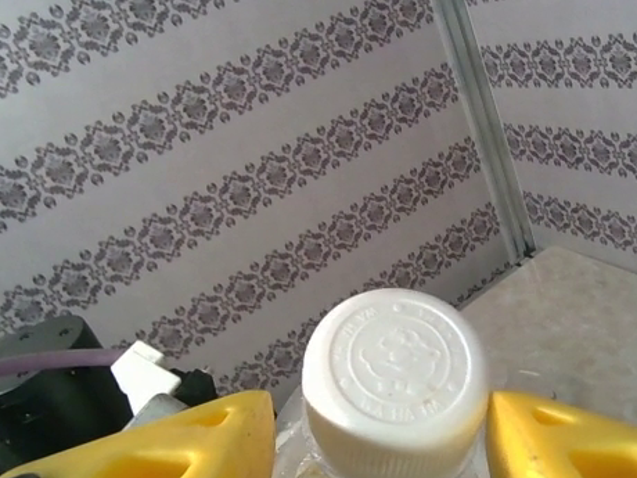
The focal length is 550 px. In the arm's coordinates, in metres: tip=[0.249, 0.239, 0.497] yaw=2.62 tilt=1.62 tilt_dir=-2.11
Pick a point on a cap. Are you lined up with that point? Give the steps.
Cap: pixel (393, 387)
Where the gripper would land, going straight down: (380, 416)
Gap right in the picture ~ 0.005 m
Gap up in the picture ~ -0.002 m
Picture right, in the arm's axes = (cos(yaw), sin(yaw)) = (cos(2.62), sin(2.62)) = (-0.867, 0.498)
Picture up, in the arm's axes = (-sin(yaw), cos(yaw)) = (-0.498, -0.867)
Move = gap right * picture right + gap up * picture up = 0.005 * (-0.867, 0.498) + (-0.002) * (-0.498, -0.867) = (-0.003, 0.004) m
Goal = tip + move = (0.249, 0.239) + (-0.003, 0.004) = (0.246, 0.243) m
Length of the move = sqrt((-0.003)**2 + 0.004**2) = 0.005 m
Lined up (within 0.02 m)? 0.005 < 0.02, so yes
